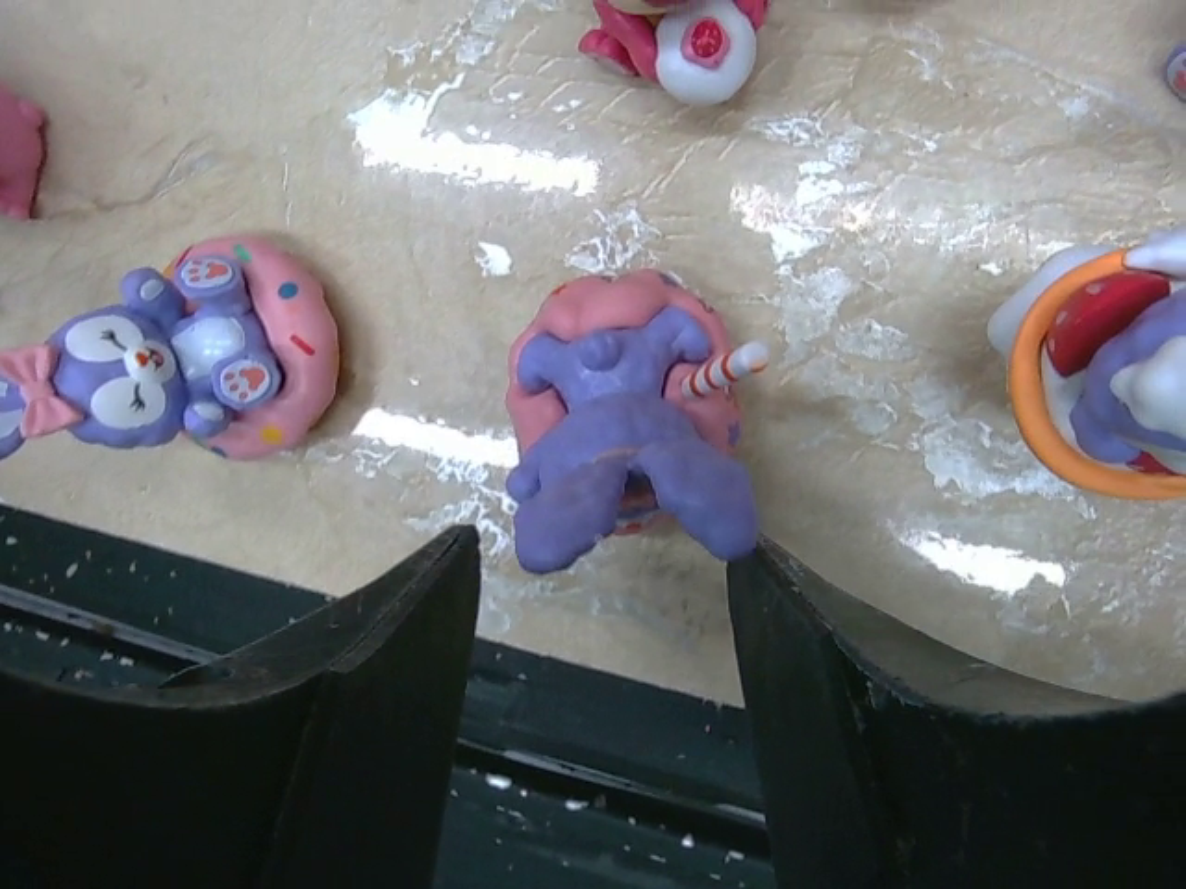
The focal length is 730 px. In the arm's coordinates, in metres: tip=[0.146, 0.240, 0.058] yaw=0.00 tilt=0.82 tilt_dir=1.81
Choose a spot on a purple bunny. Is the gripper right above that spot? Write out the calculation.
Purple bunny: pixel (138, 371)
Where the gripper would land: (649, 507)
Error right in the image ≈ -0.119 m
Error up in the image ≈ 0.037 m
Image right, in the arm's axes = (cos(yaw), sin(yaw)) = (cos(0.00), sin(0.00)) = (1.000, 0.000)
Image up, in the arm's axes = (-sin(yaw), cos(yaw)) = (0.000, 1.000)
Move = error right × image right + error up × image up = -0.119 × (1.000, 0.000) + 0.037 × (0.000, 1.000) = (-0.119, 0.037) m
Target = tip + move = (0.146, 0.240) + (-0.119, 0.037) = (0.027, 0.277) m
Distance to move = √((-0.119)² + 0.037²) = 0.125 m
Lined up (within 0.02 m)? 0.125 ≥ 0.02, so no
